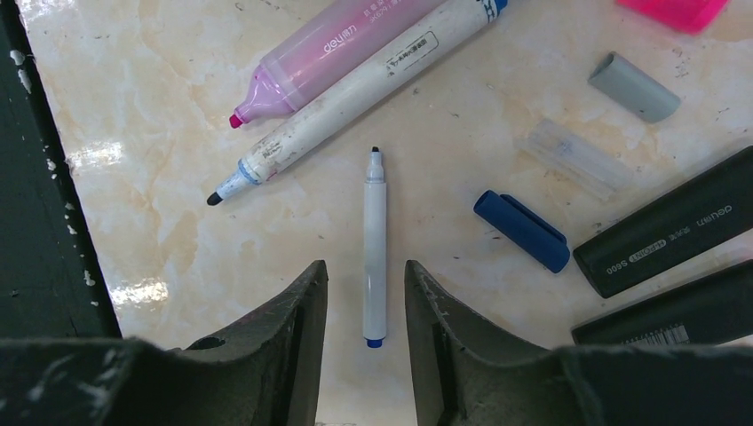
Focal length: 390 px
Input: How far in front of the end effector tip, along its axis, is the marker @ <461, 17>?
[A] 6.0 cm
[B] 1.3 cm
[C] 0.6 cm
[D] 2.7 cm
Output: [A]
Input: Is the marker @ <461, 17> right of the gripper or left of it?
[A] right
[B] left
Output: [A]
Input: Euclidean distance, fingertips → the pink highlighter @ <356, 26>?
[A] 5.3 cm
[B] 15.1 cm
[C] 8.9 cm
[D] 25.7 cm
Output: [C]
